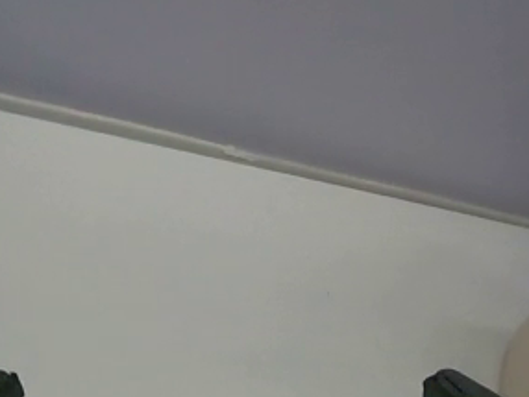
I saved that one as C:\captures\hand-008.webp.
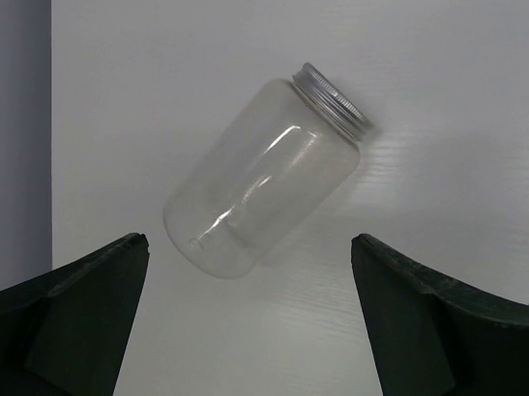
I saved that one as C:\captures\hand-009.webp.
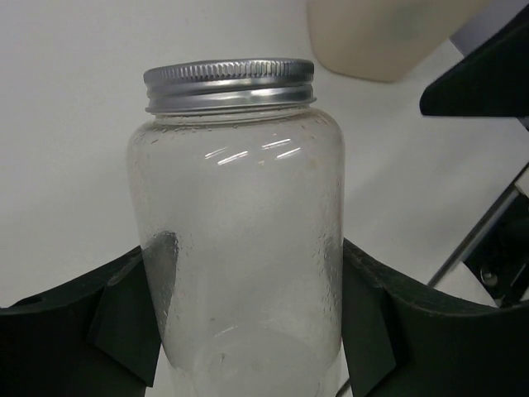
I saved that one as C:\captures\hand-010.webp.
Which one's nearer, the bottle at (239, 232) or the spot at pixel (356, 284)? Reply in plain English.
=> Going with the bottle at (239, 232).
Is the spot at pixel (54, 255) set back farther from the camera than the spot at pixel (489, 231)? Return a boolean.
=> false
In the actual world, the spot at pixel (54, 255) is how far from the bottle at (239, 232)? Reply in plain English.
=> That's roughly 13.0 inches.
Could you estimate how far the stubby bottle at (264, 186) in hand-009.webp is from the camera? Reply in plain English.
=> About 8.8 inches.
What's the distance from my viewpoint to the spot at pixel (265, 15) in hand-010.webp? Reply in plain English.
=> 20.9 inches.
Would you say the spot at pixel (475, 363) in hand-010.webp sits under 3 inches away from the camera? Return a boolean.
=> true
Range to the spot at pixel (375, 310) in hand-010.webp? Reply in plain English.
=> The spot at pixel (375, 310) in hand-010.webp sits about 3.5 inches away.
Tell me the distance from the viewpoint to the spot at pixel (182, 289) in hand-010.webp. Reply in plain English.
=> Close to 3.8 inches.
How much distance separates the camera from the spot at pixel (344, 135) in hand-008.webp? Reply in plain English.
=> Around 35.4 inches.
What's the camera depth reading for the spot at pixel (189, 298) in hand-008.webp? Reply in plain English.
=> Maybe 24.3 inches.
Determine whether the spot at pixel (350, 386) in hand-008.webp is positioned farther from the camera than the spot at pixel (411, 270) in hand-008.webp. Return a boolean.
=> false
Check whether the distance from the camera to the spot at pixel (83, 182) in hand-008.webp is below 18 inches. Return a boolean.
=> false
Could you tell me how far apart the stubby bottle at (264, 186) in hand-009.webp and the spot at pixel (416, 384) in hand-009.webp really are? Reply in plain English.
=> ~5.9 inches
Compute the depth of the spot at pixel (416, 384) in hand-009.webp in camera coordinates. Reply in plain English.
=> Estimated at 3.4 inches.
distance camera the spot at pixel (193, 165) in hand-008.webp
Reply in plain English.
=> Close to 30.8 inches.
